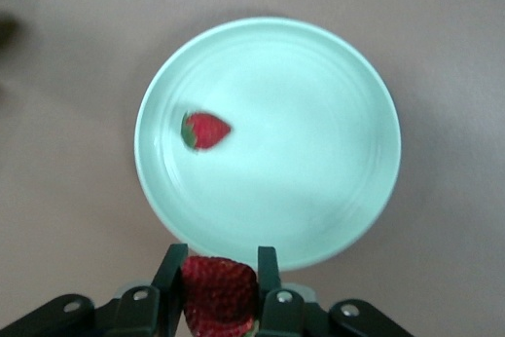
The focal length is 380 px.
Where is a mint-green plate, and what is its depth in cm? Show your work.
Pixel: (299, 178)
Edges: (139, 112), (397, 171)
Size in pixels = √((397 − 139)² + (171 − 112)²) = 265 px
Actual size ≈ 19.7 cm
Depth = focal length × actual size / size in pixels = 380 × 19.7 / 265 = 28.2 cm
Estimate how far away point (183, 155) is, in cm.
30.7
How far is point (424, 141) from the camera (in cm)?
29.9
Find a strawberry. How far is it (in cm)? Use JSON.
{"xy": [219, 284], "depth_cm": 13.6}
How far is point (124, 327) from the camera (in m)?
0.096
